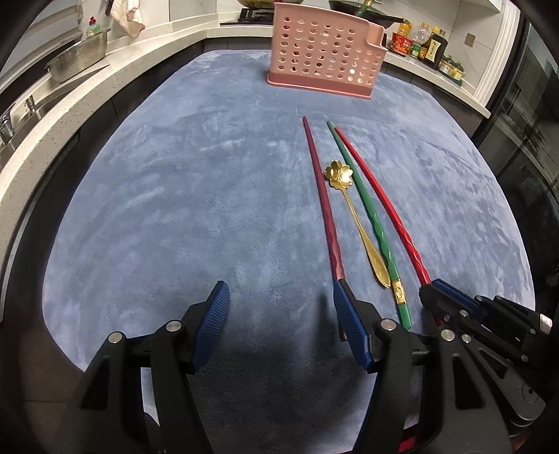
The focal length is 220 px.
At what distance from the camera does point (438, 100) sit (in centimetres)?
62.3

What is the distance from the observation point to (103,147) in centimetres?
20.0

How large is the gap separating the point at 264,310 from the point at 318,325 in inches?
1.46

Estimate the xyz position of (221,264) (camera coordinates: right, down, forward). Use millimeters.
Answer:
(-41, 26, 144)

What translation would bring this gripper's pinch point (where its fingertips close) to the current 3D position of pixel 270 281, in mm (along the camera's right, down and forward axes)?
(-6, 2, 12)

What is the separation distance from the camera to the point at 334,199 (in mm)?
182

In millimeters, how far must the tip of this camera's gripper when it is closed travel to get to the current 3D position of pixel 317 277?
31

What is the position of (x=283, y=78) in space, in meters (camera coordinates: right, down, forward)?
(0.005, -0.236, 0.283)

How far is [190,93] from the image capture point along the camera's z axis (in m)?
0.268

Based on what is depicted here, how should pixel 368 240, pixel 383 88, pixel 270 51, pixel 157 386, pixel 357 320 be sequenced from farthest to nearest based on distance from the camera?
pixel 270 51
pixel 383 88
pixel 368 240
pixel 357 320
pixel 157 386

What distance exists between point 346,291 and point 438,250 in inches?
5.34

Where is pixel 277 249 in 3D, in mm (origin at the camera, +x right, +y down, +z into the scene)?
(-2, 17, 154)

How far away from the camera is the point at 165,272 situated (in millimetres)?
136

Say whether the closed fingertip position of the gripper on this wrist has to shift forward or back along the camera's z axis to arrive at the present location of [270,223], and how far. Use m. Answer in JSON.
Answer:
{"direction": "forward", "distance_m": 0.034}

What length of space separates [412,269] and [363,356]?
0.394 ft

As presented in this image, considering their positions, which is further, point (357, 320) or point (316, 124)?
point (316, 124)

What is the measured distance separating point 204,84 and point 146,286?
1.063 feet

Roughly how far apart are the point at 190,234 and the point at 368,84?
359mm

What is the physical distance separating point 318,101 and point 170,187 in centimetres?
24.0

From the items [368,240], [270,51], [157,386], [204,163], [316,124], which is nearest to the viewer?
[157,386]

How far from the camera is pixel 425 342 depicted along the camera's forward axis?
2.55 inches

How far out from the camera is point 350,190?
190 millimetres

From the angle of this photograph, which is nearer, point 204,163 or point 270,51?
point 204,163

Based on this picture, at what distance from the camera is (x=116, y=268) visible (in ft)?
0.432

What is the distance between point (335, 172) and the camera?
0.183 m

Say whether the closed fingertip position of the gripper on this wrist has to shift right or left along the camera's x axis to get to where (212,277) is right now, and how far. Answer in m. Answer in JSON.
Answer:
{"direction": "left", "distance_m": 0.046}

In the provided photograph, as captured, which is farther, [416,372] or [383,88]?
[383,88]
